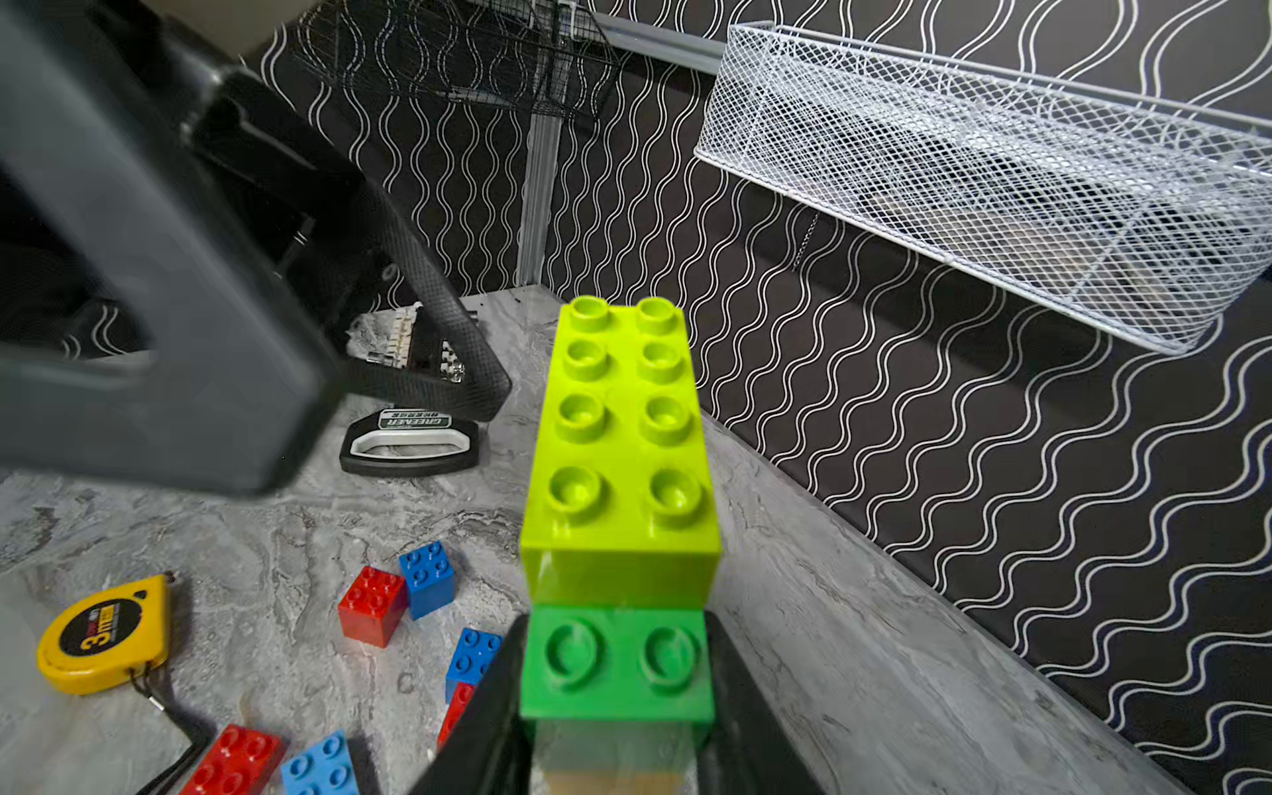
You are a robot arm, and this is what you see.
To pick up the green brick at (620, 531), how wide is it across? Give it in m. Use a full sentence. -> A gripper closing on the green brick at (620, 531) needs an opening of about 0.031 meters.
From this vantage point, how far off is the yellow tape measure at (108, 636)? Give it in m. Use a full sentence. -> From where the picture was taken, the yellow tape measure at (108, 636) is about 0.273 meters away.
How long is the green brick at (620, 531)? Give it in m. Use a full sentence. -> A ruler laid along the green brick at (620, 531) would read about 0.066 meters.
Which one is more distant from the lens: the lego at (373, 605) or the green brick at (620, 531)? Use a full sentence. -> Measured from the camera, the farther of the lego at (373, 605) and the green brick at (620, 531) is the lego.
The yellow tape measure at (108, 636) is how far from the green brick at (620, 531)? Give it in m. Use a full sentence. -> The green brick at (620, 531) and the yellow tape measure at (108, 636) sit about 0.391 meters from each other.
